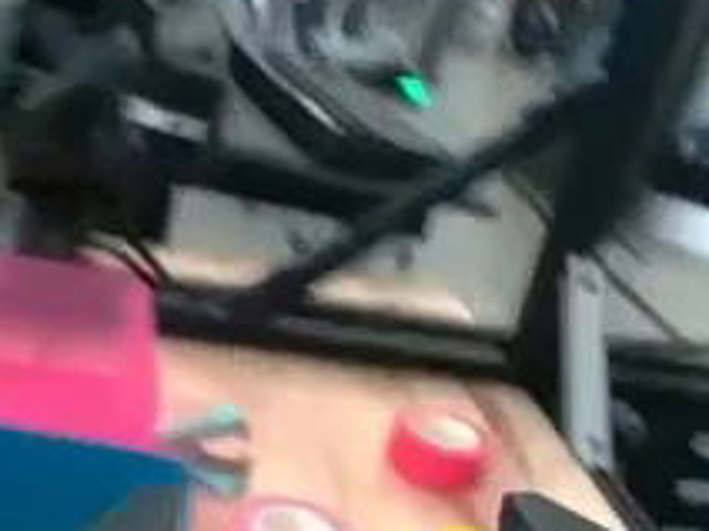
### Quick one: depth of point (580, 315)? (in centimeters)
Roughly 73.6cm from the viewpoint.

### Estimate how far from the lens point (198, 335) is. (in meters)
Roughly 0.719m.

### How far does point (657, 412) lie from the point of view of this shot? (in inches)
The camera is 30.8in from point (657, 412).

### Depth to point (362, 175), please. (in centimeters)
It's roughly 93.8cm from the lens.

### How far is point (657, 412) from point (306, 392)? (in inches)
That's roughly 10.5in.

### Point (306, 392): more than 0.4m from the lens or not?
yes

